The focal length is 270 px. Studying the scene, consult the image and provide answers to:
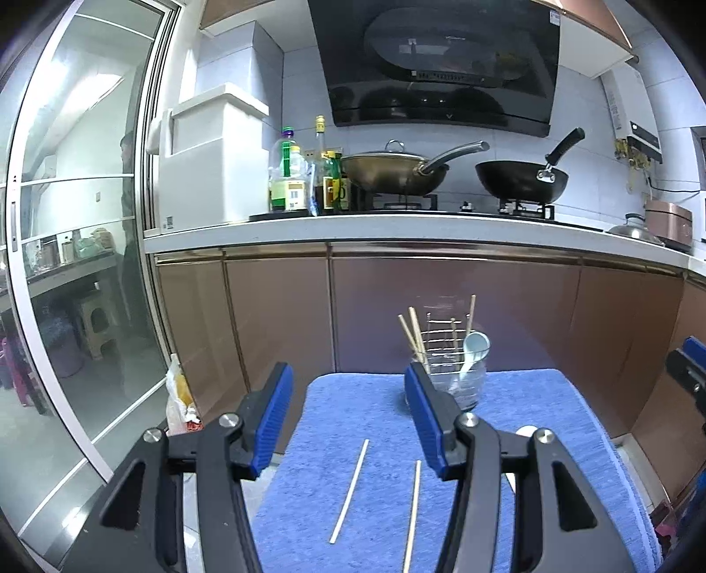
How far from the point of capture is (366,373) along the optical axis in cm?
59.4

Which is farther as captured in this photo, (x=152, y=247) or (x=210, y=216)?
(x=152, y=247)

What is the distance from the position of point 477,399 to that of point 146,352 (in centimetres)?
108.8

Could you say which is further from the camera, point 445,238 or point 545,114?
point 545,114

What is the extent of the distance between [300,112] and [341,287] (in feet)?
2.883

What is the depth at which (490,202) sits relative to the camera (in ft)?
3.037

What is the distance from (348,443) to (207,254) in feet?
1.682

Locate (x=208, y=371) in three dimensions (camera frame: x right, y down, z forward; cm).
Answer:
(-41.7, 22.1, 69.9)

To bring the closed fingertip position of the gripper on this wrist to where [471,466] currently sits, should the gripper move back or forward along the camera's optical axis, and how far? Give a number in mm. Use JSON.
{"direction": "back", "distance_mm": 74}

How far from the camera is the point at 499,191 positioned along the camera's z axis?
2.199 feet

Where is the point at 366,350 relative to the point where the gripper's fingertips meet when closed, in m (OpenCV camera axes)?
(0.035, 0.081, 0.448)

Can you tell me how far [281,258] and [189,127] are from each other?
17.65 inches

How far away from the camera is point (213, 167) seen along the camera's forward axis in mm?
512

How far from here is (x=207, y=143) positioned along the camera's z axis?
1.628 ft

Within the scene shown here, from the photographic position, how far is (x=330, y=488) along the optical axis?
1.012ft

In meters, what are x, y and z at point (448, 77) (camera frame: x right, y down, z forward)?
(0.339, -0.751, 0.652)

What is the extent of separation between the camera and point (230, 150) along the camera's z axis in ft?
1.691

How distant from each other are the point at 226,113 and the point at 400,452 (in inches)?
30.87

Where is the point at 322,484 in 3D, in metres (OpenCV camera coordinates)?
(-0.039, 0.265, 0.314)

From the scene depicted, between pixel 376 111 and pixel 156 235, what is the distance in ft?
2.795

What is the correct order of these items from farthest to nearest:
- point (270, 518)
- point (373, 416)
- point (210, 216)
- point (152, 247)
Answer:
point (152, 247) > point (210, 216) > point (373, 416) > point (270, 518)

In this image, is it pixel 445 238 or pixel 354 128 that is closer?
pixel 445 238

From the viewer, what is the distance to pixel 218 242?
0.556 m

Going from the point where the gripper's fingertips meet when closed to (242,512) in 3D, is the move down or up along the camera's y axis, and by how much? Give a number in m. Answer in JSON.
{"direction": "down", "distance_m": 0.018}

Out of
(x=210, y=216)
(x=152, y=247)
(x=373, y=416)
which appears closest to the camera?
(x=373, y=416)

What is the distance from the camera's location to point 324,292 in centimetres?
55.3

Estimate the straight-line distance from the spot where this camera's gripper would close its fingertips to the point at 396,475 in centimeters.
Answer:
30.4
